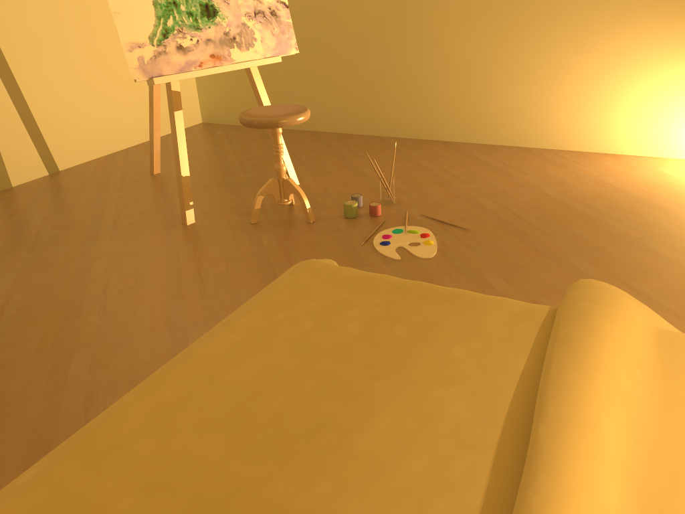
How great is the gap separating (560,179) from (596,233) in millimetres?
792

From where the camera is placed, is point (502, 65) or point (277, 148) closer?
point (277, 148)

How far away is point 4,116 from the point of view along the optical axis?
3.77 metres

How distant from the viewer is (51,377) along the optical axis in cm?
194

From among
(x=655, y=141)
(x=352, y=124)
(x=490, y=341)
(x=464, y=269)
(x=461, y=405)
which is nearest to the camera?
(x=461, y=405)

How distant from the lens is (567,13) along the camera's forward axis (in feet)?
11.8

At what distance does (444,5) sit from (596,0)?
3.08ft

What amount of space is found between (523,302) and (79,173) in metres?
3.57

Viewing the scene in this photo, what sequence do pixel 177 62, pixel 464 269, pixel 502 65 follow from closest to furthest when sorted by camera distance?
pixel 464 269 < pixel 177 62 < pixel 502 65

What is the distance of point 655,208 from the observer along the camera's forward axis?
293 cm

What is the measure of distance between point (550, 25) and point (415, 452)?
3.42 m

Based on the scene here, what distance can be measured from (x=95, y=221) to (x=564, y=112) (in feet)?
9.64

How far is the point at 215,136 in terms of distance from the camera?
191 inches

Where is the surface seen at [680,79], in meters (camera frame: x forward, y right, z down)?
(3.45, 1.97, -1.03)

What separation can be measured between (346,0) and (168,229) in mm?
2255

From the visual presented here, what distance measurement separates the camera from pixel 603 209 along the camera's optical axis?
9.71 feet

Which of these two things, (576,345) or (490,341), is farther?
(490,341)

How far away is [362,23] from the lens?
13.9ft

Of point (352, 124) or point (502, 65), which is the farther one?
point (352, 124)

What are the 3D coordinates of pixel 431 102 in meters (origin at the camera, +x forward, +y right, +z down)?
(4.24, 0.64, -1.10)

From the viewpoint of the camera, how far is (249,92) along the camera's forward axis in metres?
4.96

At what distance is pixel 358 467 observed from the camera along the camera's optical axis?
945mm

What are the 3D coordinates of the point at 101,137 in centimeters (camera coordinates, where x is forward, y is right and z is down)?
(443, -180, -89)
